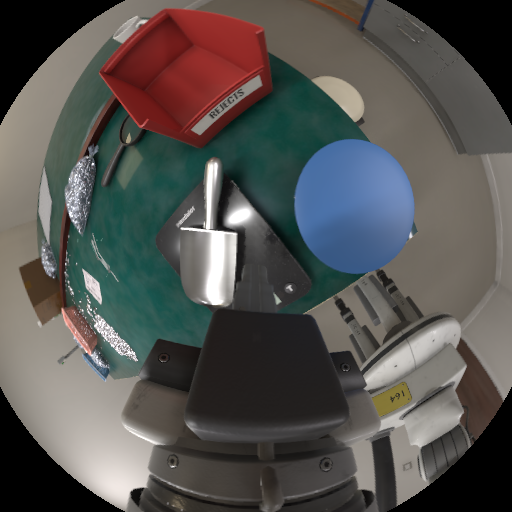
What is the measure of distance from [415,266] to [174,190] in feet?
4.719

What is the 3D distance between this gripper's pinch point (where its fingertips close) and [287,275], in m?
0.084

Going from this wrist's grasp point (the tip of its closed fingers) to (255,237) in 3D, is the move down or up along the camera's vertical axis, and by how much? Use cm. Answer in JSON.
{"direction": "up", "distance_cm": 4.0}

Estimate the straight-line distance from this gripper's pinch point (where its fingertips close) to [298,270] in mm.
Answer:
88

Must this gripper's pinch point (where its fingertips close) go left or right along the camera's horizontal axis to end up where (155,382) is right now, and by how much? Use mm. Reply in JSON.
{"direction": "left", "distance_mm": 31}

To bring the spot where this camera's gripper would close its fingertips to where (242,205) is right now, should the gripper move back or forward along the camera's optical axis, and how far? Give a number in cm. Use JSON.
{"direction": "forward", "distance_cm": 4.9}

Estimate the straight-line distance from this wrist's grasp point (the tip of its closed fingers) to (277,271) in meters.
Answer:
0.077

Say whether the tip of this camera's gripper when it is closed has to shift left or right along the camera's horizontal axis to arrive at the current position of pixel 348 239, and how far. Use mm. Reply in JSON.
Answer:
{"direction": "right", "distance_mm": 82}

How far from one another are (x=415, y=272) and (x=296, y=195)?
1373 millimetres

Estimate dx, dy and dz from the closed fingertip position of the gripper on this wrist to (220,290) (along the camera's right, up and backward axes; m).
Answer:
(-0.053, -0.038, -0.092)

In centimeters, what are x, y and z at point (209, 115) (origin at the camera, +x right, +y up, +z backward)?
(-5.4, 16.4, -15.0)

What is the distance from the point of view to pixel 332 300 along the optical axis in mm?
1067

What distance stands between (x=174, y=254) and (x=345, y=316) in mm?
757

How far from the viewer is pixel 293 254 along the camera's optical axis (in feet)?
0.802

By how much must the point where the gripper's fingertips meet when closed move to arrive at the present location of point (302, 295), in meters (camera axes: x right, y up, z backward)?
(0.070, -0.042, -0.075)

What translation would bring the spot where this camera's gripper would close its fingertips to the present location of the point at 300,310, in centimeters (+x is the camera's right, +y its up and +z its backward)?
(7.6, -7.5, -10.5)

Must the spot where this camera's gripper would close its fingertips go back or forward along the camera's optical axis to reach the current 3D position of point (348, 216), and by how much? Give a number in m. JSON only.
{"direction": "back", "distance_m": 0.039}

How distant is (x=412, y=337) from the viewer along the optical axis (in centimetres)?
21.3

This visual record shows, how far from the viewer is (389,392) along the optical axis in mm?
202

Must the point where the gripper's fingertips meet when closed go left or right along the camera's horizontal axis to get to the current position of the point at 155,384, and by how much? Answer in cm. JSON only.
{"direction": "left", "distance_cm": 3.0}
